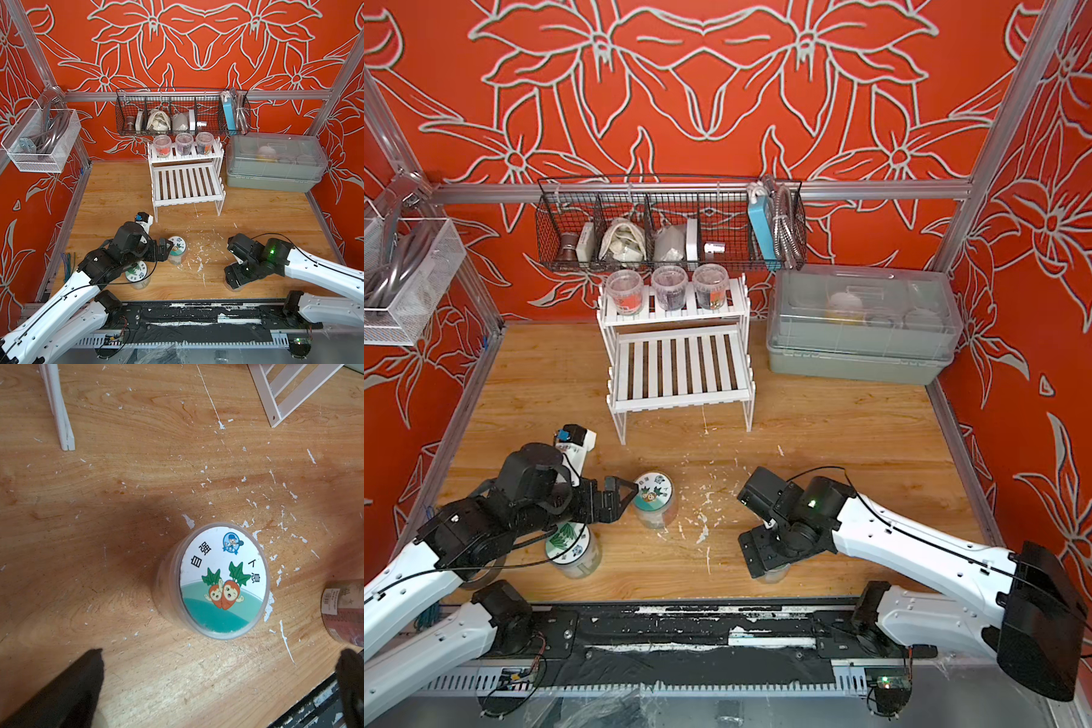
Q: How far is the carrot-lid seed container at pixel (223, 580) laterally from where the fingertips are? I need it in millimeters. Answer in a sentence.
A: The left/right displacement of the carrot-lid seed container at pixel (223, 580) relative to the tool tip is 5mm to the right.
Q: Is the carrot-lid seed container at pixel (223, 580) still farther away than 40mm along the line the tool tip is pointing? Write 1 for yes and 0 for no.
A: 1
